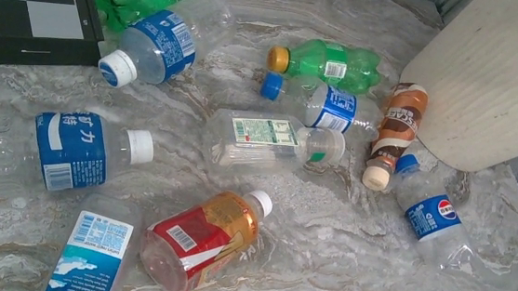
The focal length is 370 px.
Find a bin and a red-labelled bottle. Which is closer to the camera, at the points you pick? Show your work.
Bin: at (498, 70), depth ~ 43.8 cm
Red-labelled bottle: at (201, 239), depth ~ 29.7 cm
Depths: 29.7 < 43.8
Closer to the camera: red-labelled bottle
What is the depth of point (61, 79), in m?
0.36
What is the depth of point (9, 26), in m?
0.31
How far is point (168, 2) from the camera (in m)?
0.40
